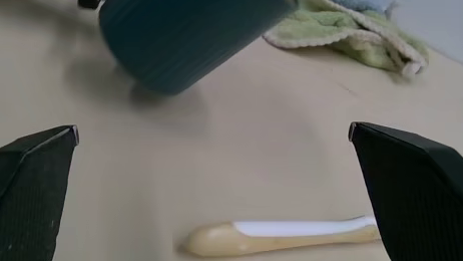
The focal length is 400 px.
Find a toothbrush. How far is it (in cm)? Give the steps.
Pixel: (285, 235)
Opposite edges: (279, 221), (282, 250)
Size in pixels = √((282 − 279)² + (250 − 221)²) = 29 px
Physical size ≈ 1.4 cm
Depth = focal length × physical size / size in pixels = 400 × 1.4 / 29 = 19.3 cm
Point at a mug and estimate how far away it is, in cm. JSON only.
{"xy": [184, 6], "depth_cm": 19.9}
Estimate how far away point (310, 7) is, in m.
0.544
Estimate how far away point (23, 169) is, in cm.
7.1
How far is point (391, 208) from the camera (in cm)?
8.3
